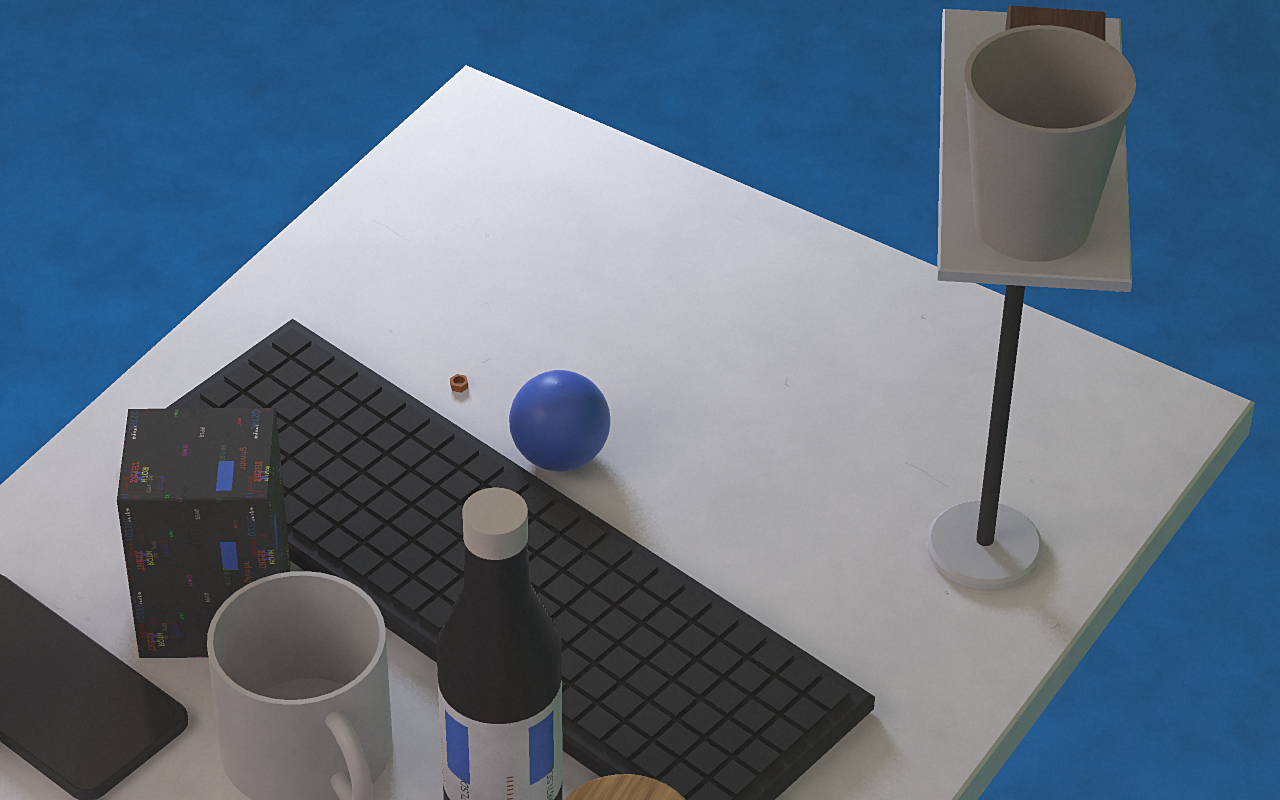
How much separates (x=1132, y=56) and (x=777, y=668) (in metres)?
1.636

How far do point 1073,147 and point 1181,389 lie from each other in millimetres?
453

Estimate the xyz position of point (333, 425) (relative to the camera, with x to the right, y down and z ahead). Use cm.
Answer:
(-17.3, 1.4, 188.2)

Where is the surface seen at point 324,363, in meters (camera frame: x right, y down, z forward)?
(-0.181, -0.021, 1.915)

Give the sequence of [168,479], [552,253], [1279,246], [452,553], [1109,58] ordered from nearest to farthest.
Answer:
[1109,58]
[168,479]
[452,553]
[552,253]
[1279,246]

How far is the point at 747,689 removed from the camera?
1.742m

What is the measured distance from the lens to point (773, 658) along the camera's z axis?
1758 mm

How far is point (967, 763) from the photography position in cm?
173.0

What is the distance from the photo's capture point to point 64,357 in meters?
2.943

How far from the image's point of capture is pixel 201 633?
1762 millimetres

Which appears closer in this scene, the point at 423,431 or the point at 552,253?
the point at 423,431

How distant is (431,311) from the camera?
1972 mm

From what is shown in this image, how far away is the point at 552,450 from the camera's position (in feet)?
6.050

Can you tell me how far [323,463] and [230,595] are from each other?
13.9cm

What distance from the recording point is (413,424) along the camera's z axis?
1880 mm

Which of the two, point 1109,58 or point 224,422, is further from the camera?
point 224,422

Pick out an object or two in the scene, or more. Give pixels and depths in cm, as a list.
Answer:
- keyboard (605, 592): 179.0 cm
- mug (300, 660): 175.1 cm

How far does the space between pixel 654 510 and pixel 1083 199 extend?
403 millimetres
